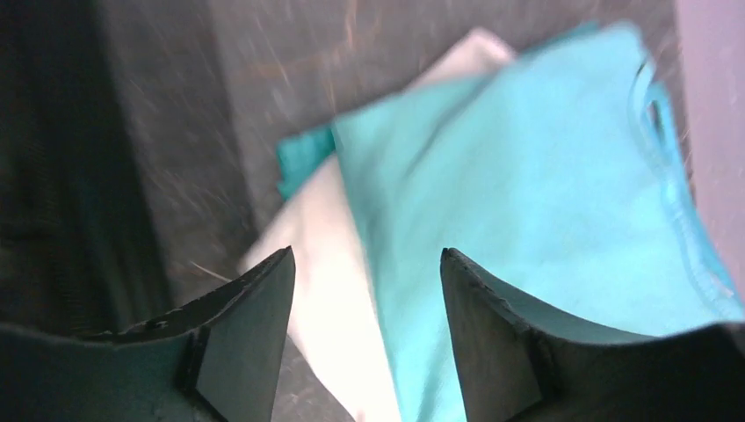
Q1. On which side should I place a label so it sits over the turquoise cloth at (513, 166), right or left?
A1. right

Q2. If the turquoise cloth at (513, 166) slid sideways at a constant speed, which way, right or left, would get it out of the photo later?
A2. left

